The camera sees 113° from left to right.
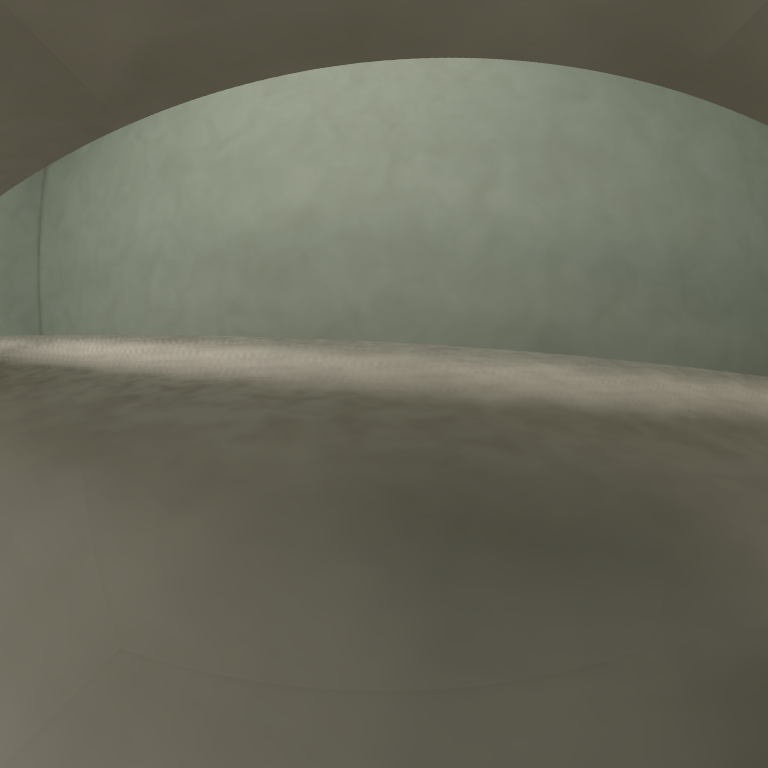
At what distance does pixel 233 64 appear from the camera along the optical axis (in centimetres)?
59.4

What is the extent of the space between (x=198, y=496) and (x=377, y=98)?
303.9cm

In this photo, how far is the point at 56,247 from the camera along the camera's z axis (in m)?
3.255

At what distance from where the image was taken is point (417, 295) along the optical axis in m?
2.622

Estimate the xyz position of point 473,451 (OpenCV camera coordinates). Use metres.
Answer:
(0.059, 0.045, 0.251)

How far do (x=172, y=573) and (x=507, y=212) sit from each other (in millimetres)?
2713

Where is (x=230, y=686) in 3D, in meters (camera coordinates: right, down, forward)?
(-0.042, 0.083, 0.079)

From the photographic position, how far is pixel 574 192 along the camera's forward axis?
222.8cm

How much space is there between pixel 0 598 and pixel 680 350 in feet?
10.581

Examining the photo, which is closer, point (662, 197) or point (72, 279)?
point (662, 197)

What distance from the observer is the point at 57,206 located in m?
3.141

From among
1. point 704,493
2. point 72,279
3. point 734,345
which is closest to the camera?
point 704,493

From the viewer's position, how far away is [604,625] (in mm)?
100

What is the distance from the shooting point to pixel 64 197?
121.76 inches

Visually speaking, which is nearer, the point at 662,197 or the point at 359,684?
the point at 359,684

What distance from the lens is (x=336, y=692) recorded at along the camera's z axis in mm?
82

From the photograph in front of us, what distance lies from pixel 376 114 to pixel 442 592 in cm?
302.0

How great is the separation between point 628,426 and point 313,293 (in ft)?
8.757

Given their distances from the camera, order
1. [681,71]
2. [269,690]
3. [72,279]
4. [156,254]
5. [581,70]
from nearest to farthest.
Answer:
1. [269,690]
2. [681,71]
3. [581,70]
4. [156,254]
5. [72,279]

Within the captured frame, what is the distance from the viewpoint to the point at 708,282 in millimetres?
2124

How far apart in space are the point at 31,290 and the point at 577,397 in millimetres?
5541

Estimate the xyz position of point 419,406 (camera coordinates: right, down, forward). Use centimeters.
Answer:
(3.2, 2.0, 34.8)

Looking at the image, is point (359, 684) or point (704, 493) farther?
point (704, 493)
